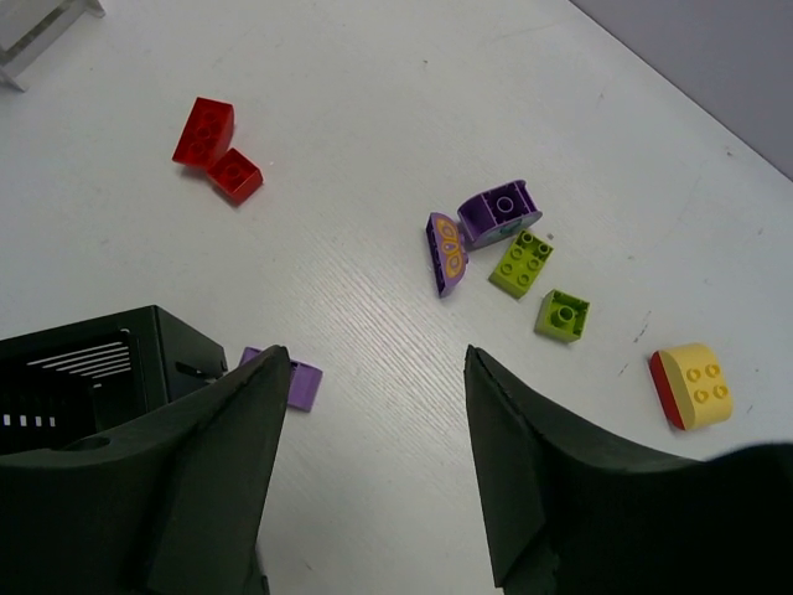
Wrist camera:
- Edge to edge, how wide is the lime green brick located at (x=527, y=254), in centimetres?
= 3.0
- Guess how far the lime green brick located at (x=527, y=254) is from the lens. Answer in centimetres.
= 39.9
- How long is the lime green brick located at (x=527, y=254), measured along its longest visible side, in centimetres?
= 5.3
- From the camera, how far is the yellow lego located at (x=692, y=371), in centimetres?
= 35.9
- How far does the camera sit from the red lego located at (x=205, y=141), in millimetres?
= 406
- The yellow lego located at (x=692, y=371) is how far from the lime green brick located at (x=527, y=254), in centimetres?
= 15.0
